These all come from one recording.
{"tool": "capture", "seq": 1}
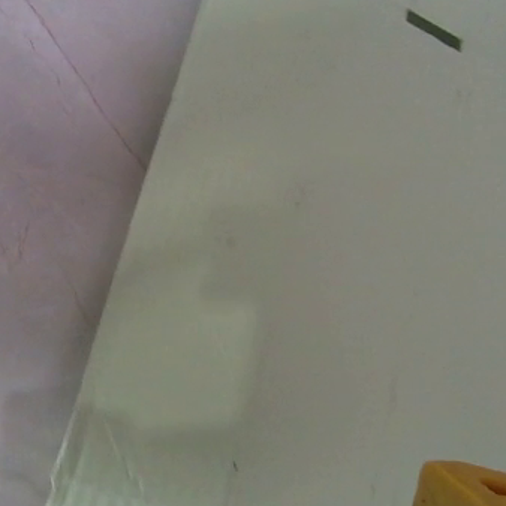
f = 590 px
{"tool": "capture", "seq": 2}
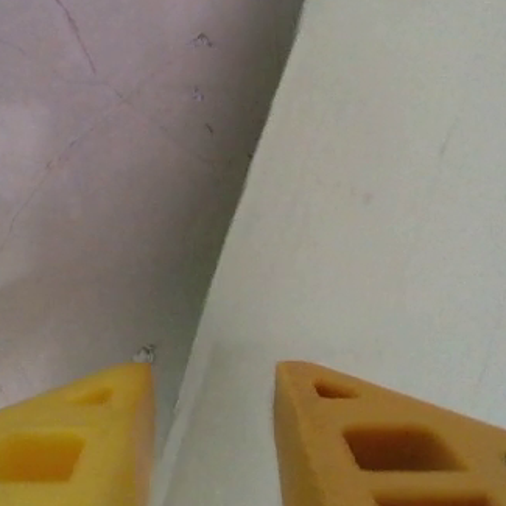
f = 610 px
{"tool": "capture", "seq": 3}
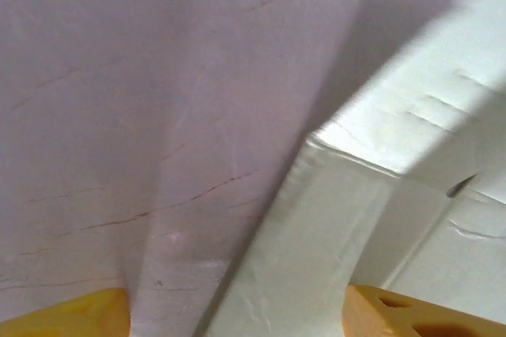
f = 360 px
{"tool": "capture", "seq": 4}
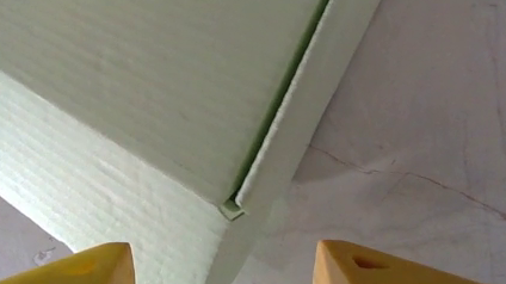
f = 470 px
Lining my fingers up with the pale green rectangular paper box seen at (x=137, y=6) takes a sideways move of 23 mm to the left.
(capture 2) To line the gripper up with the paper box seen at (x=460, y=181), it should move 60 mm to the right and 4 mm up.
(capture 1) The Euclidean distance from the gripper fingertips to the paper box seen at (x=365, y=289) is 96 mm.
